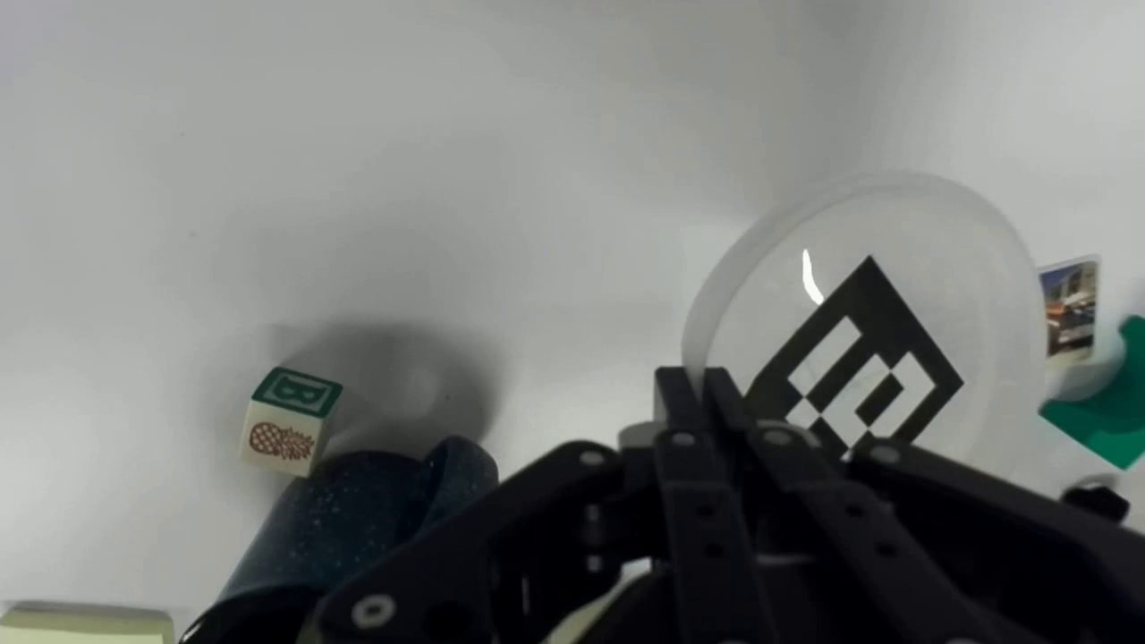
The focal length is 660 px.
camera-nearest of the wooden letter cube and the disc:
The disc.
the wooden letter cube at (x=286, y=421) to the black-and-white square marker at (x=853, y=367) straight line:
0.214 m.
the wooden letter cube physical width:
0.033 m.
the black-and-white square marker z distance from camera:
0.187 m.
